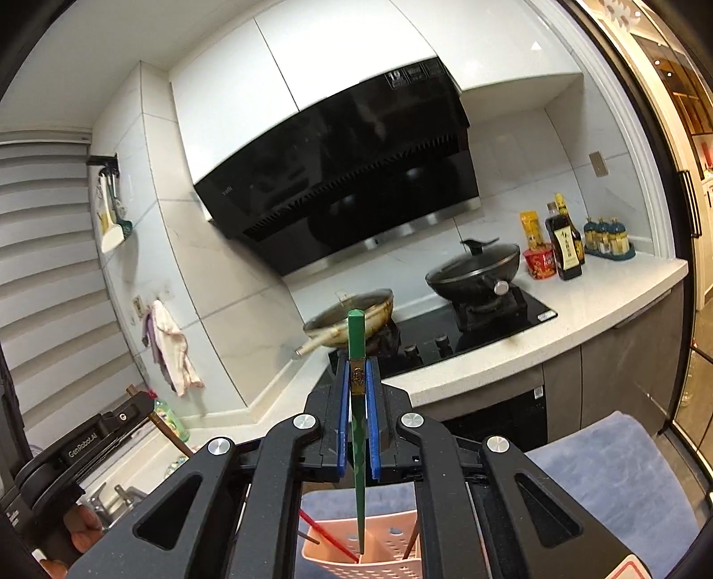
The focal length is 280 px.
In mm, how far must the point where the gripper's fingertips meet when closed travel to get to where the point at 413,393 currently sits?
531

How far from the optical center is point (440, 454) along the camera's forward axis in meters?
0.061

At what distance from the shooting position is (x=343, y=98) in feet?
2.046

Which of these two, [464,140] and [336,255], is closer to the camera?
[464,140]

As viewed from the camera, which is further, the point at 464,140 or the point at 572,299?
the point at 464,140

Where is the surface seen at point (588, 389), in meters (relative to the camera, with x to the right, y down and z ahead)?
(0.630, 0.248, 0.530)

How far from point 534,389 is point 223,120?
4.069ft

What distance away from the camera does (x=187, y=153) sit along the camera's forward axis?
0.773m

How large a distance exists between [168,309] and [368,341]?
2.216ft

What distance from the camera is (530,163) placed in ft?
2.979

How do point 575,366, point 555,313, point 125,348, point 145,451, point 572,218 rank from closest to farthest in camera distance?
point 575,366 → point 555,313 → point 145,451 → point 125,348 → point 572,218

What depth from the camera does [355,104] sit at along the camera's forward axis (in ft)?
2.089

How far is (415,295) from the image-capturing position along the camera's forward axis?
3.786 ft

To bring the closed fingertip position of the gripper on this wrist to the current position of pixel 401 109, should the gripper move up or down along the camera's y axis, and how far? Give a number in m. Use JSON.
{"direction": "up", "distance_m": 0.572}

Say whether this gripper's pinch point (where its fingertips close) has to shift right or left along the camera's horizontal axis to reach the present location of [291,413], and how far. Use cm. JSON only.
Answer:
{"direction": "left", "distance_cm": 19.6}

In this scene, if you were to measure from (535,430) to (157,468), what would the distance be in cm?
118.1

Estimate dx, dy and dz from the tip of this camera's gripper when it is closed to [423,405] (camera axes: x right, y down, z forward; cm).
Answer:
(15.6, 22.1, 49.3)

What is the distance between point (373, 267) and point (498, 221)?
0.567 meters

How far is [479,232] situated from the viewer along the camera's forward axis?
103.5 centimetres

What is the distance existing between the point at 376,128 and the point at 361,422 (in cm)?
78.9

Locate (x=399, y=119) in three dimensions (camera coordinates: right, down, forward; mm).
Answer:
(119, -513, 660)

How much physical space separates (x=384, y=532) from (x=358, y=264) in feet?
3.349

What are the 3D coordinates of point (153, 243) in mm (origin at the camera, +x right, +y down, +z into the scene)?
(-637, -175, 677)

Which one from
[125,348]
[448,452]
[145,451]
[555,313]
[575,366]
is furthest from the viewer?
[125,348]

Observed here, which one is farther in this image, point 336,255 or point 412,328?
point 336,255

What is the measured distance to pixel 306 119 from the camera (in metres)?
0.663

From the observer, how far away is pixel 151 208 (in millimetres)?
650
